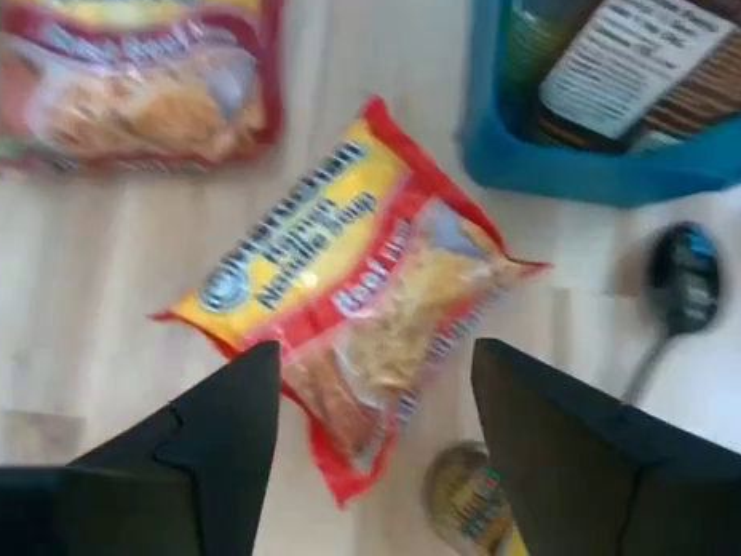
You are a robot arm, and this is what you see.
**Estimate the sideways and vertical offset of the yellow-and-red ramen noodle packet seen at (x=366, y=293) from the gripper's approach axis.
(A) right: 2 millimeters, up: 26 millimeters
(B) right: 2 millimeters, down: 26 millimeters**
(B)

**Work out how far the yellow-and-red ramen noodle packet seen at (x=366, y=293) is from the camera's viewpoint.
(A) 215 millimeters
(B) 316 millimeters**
(A)

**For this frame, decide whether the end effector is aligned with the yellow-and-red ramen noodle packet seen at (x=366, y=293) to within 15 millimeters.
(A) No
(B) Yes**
(A)

